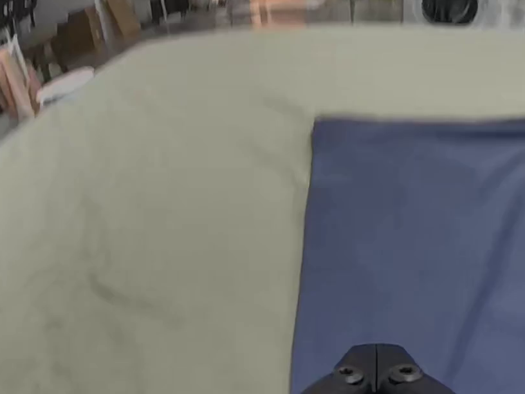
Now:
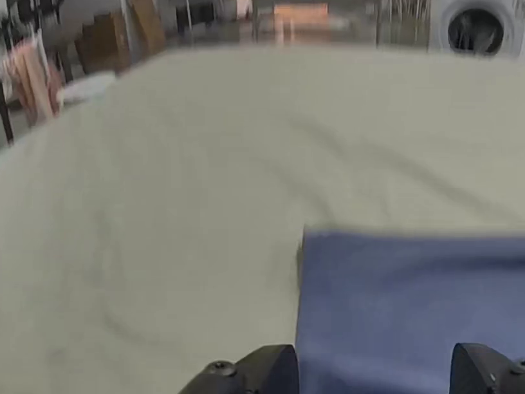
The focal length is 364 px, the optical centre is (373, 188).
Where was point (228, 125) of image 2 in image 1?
[205, 106]
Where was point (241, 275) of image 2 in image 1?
[221, 239]
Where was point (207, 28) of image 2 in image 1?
[182, 17]
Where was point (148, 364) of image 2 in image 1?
[138, 326]
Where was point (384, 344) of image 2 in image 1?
[355, 290]
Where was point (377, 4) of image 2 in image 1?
out of view
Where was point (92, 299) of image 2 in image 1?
[85, 274]
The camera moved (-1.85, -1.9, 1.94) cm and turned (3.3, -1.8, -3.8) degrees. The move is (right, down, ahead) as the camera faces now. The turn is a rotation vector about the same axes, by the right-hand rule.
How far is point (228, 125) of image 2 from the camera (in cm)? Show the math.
Match in image 1: (205, 106)
Lens distortion: too large to triangulate
Depth: about 51.8 cm
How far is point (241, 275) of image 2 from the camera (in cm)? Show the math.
Match in image 1: (221, 239)
Lens distortion: too large to triangulate
Depth: about 28.8 cm
